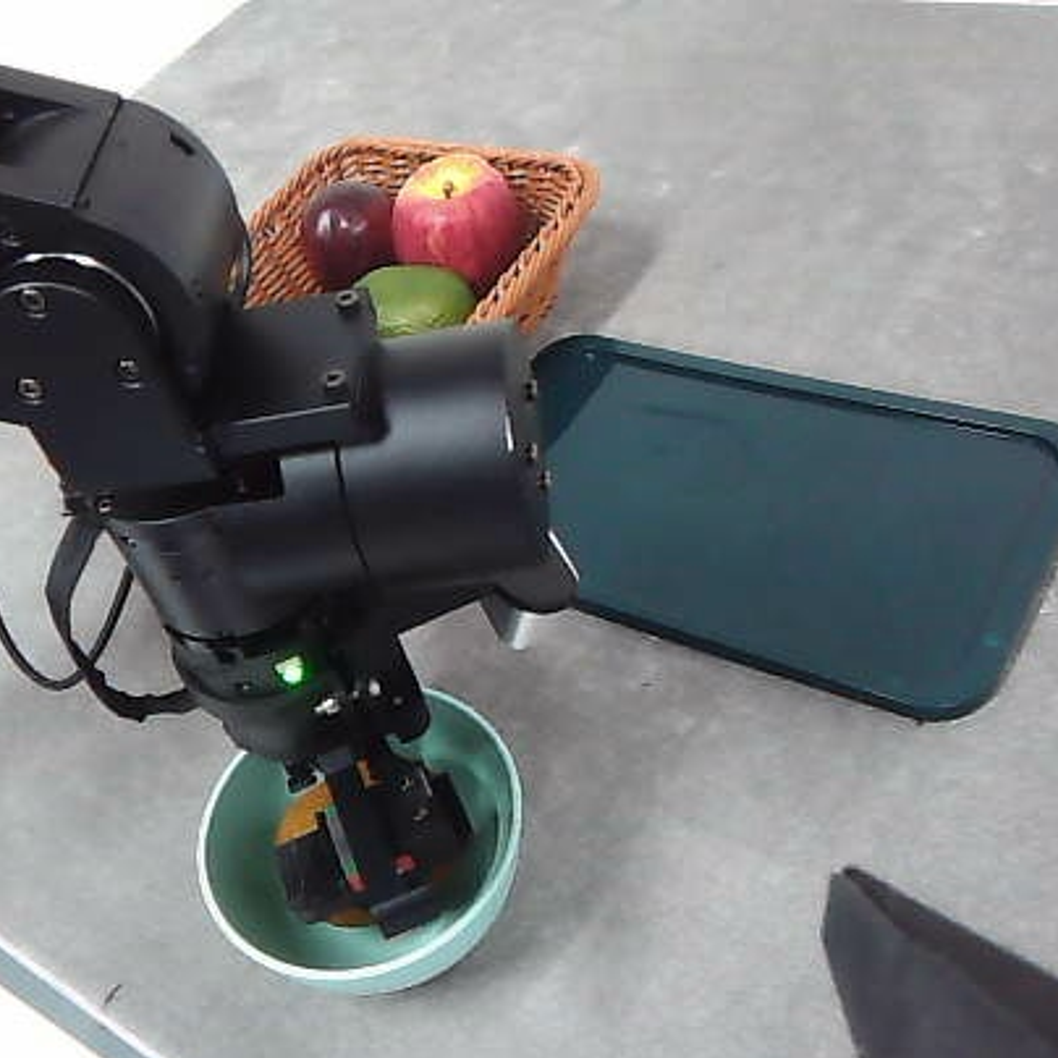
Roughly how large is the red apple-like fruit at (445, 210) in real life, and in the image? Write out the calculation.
Actual size ≈ 7.2 cm
Opposite edges: (398, 192), (523, 241)
Size in pixels = sqrt((523 - 398)^2 + (241 - 192)^2) = 134 px
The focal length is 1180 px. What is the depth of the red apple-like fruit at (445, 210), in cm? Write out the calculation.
Distance = focal length * actual size / size in pixels = 1180 * 7.2 / 134 = 63.4 cm
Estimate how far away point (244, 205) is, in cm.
82.5
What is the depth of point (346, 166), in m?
0.71
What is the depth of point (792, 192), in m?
0.67
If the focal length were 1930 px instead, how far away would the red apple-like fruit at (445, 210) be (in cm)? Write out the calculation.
Distance = focal length * actual size / size in pixels = 1930 * 7.2 / 134 = 103.7 cm
